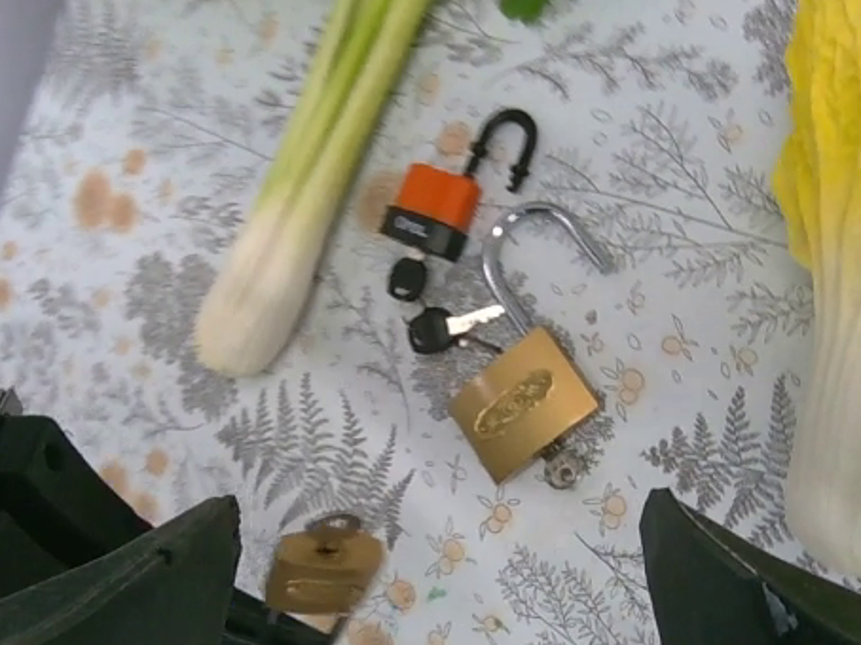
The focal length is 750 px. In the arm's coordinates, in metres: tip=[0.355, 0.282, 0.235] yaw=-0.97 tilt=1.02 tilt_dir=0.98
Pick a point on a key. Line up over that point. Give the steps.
Key: pixel (437, 331)
Going straight down, the gripper lands at: (697, 476)
Error right in the image ≈ -0.129 m
Error up in the image ≈ 0.075 m
Image right, in the arm's axes = (cos(yaw), sin(yaw)) = (cos(-0.97), sin(-0.97)) = (0.565, -0.825)
Image up, in the arm's axes = (-sin(yaw), cos(yaw)) = (0.825, 0.565)
Move = error right × image right + error up × image up = -0.129 × (0.565, -0.825) + 0.075 × (0.825, 0.565) = (-0.011, 0.149) m
New position = tip + move = (0.355, 0.282) + (-0.011, 0.149) = (0.344, 0.431) m
Length of the move = √((-0.011)² + 0.149²) = 0.149 m
Lined up already (within 0.02 m)? 0.149 ≥ 0.02, so no
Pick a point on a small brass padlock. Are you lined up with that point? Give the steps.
Small brass padlock: pixel (327, 564)
Going straight down, the gripper lands at: (697, 476)
Error right in the image ≈ -0.055 m
Error up in the image ≈ -0.018 m
Image right, in the arm's axes = (cos(yaw), sin(yaw)) = (cos(-0.97), sin(-0.97)) = (0.565, -0.825)
Image up, in the arm's axes = (-sin(yaw), cos(yaw)) = (0.825, 0.565)
Move = error right × image right + error up × image up = -0.055 × (0.565, -0.825) + (-0.018) × (0.825, 0.565) = (-0.046, 0.035) m
New position = tip + move = (0.355, 0.282) + (-0.046, 0.035) = (0.309, 0.317) m
Length of the move = √((-0.046)² + 0.035²) = 0.058 m
Lined up (within 0.02 m)? 0.058 ≥ 0.02, so no
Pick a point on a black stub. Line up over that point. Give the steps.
Black stub: pixel (412, 228)
Going straight down, the gripper lands at: (697, 476)
Error right in the image ≈ -0.135 m
Error up in the image ≈ 0.127 m
Image right, in the arm's axes = (cos(yaw), sin(yaw)) = (cos(-0.97), sin(-0.97)) = (0.565, -0.825)
Image up, in the arm's axes = (-sin(yaw), cos(yaw)) = (0.825, 0.565)
Move = error right × image right + error up × image up = -0.135 × (0.565, -0.825) + 0.127 × (0.825, 0.565) = (0.028, 0.183) m
New position = tip + move = (0.355, 0.282) + (0.028, 0.183) = (0.383, 0.465) m
Length of the move = √(0.028² + 0.183²) = 0.185 m
Lined up already (within 0.02 m)? 0.185 ≥ 0.02, so no
